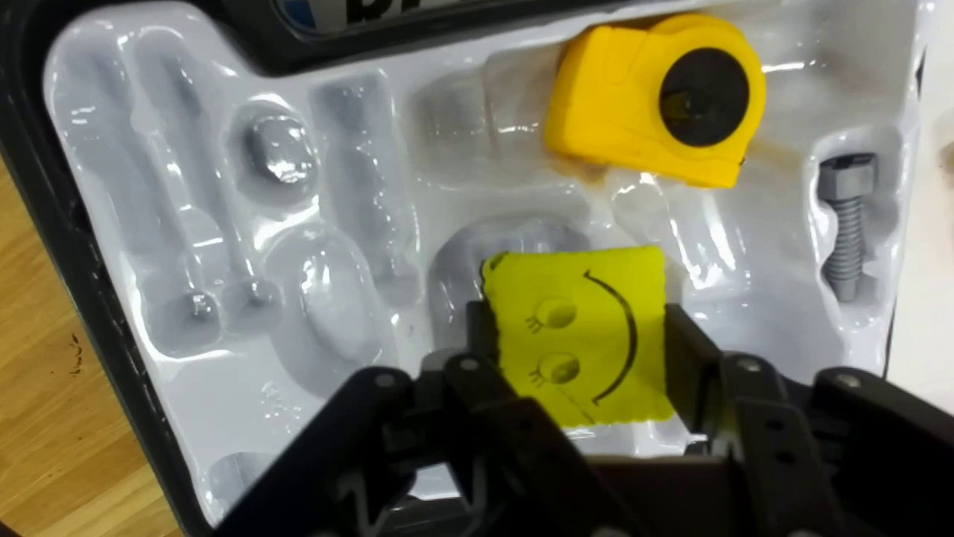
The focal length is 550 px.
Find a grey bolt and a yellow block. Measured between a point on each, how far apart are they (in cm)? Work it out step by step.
Grey bolt: pixel (846, 180), depth ≈ 17.6 cm
Yellow block: pixel (577, 303), depth ≈ 15.7 cm
Gap across the image ≈ 9.8 cm
Depth gap = 17.6 − 15.7 = 1.9 cm
Total distance = √(gap across the image² + depth gap²) = √(9.8² + 1.9²) = 10.0 cm
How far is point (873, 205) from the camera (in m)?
0.183
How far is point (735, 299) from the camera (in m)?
0.227
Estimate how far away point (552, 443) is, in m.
0.092
